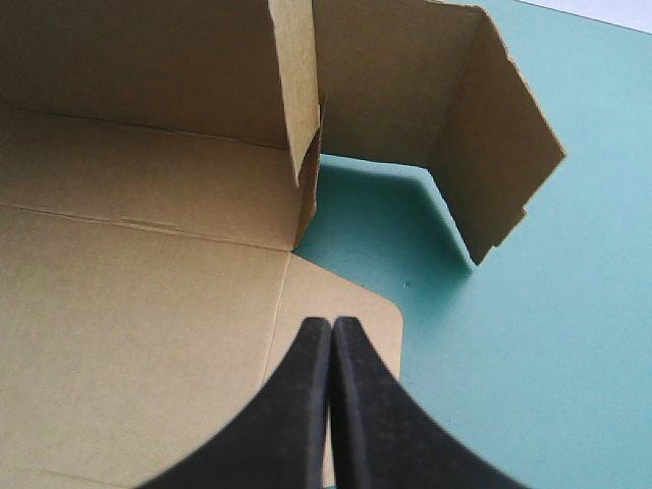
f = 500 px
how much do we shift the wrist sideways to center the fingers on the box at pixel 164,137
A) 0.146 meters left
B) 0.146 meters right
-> A)
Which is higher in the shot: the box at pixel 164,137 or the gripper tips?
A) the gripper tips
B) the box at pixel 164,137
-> B)
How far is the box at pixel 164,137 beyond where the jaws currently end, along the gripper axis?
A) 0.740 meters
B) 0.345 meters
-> B)
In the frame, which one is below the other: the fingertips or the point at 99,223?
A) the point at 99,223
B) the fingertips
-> B)
